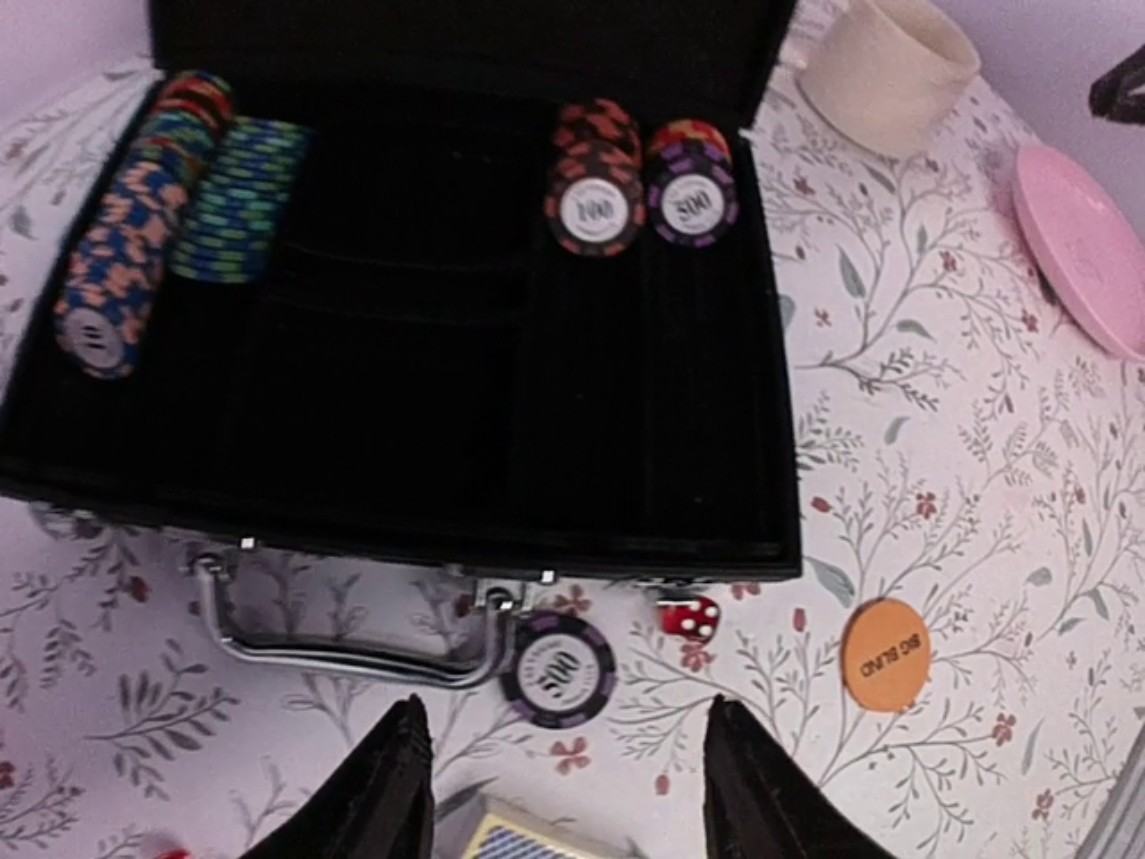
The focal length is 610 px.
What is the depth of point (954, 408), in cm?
27.4
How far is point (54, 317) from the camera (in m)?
0.173
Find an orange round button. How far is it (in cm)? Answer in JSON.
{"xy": [884, 639], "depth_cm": 22.1}
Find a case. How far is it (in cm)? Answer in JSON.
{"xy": [435, 385], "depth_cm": 21.3}
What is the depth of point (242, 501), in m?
0.163
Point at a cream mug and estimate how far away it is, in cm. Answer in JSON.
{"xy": [897, 63], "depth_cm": 27.2}
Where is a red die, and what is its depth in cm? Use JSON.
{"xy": [689, 616], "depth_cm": 19.9}
